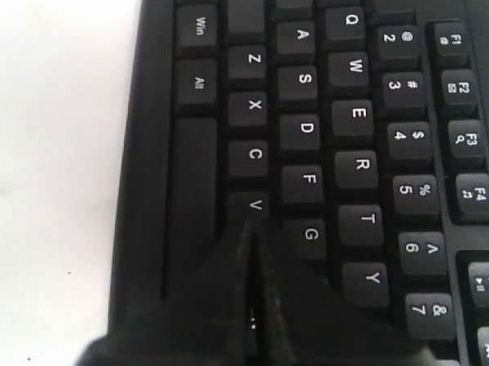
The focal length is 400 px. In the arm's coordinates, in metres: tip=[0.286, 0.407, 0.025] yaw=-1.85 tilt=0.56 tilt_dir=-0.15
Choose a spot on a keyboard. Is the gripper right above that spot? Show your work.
Keyboard: pixel (333, 107)
Going straight down, the gripper lands at: (254, 267)
Offset right in the picture ≈ 0.027 m
Offset up in the picture ≈ 0.057 m
Picture right, in the arm's axes = (cos(yaw), sin(yaw)) = (cos(-1.85), sin(-1.85)) = (-0.276, -0.961)
Picture up, in the arm's axes = (-sin(yaw), cos(yaw)) = (0.961, -0.276)
Move = offset right * picture right + offset up * picture up = 0.027 * (-0.276, -0.961) + 0.057 * (0.961, -0.276) = (0.047, -0.042) m
Target = tip + move = (0.286, 0.407) + (0.047, -0.042) = (0.333, 0.365) m
Distance to move = sqrt(0.047^2 + (-0.042)^2) = 0.063 m
Lined up (within 0.02 m)? 0.063 >= 0.02, so no
